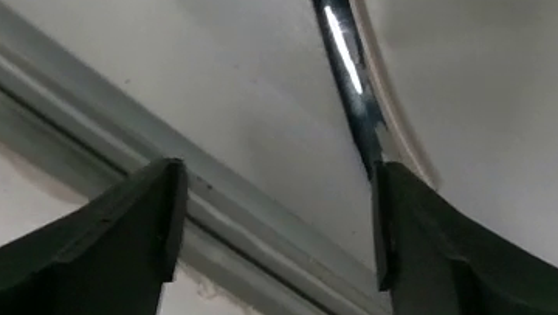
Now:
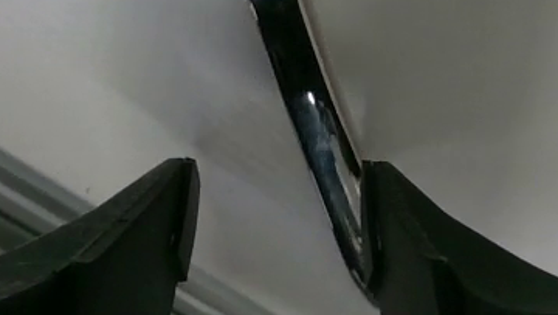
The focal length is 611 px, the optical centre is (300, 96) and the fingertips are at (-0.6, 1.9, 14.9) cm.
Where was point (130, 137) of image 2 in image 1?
[170, 36]
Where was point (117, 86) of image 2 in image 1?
out of view
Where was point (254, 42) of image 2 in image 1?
out of view
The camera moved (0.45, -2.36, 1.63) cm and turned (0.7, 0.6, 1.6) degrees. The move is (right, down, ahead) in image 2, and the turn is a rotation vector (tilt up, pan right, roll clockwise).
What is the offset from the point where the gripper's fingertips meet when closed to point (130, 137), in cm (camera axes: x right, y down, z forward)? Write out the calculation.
Match in image 1: (170, 36)
Lens distortion: small
With the camera's turn undone = (170, 36) rotated by (-0.7, -0.6, -1.6) degrees = (162, 47)
Parallax in y = 47 − 137 = -90 px
Pixels from centre = 47 − 96 = -49 px
Depth = (focal length × move down − pixels from centre × move ahead) ÷ parallax = (611 × (-2.36) − (-49) × 1.63) ÷ (-90) = (-1441.96 − (-79.87)) ÷ (-90) = -1362.09 ÷ (-90) = 15.1 cm
Right of the camera = (x − centre x) × depth ÷ focal length = (130 − 300) × 15.1 ÷ 611 = -4.2 cm
Down from the camera = (y − centre y) × depth ÷ focal length = (137 − 96) × 15.1 ÷ 611 = 1.0 cm
Offset = (right, down, depth) − fingertips = (-4.2, 1.0, 15.1) − (-0.6, 1.9, 14.9) = (-3.6, -0.9, 0.2) cm
Is that point where the fingertips would close? maybe
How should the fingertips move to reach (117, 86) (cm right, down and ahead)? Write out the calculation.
Match in image 1: out of view, so can't triangulate
Estimated depth ≈ 14.7 cm
Right of the camera = (x − centre x) × depth ÷ focal length = (117 − 300) × 14.7 ÷ 611 = -4.4 cm
Down from the camera = (y − centre y) × depth ÷ focal length = (86 − 96) × 14.7 ÷ 611 = -0.2 cm
Offset = (right, down, depth) − fingertips = (-4.4, -0.2, 14.7) − (-0.6, 1.9, 14.9) = (-3.8, -2.1, -0.2) cm
Is that point where the fingertips would close? maybe
